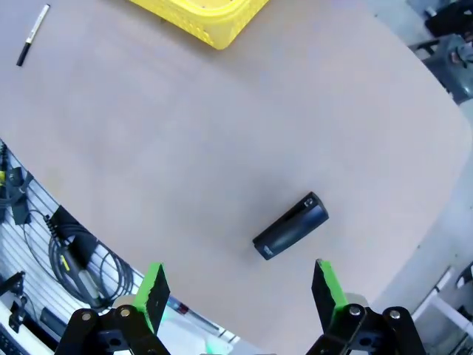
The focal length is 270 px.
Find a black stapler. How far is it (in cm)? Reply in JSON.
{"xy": [290, 225], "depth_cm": 35.6}
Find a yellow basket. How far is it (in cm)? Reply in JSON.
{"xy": [199, 15], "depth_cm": 18.5}
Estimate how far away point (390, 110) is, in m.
0.379
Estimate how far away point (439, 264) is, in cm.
134.3
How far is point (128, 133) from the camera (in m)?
0.387
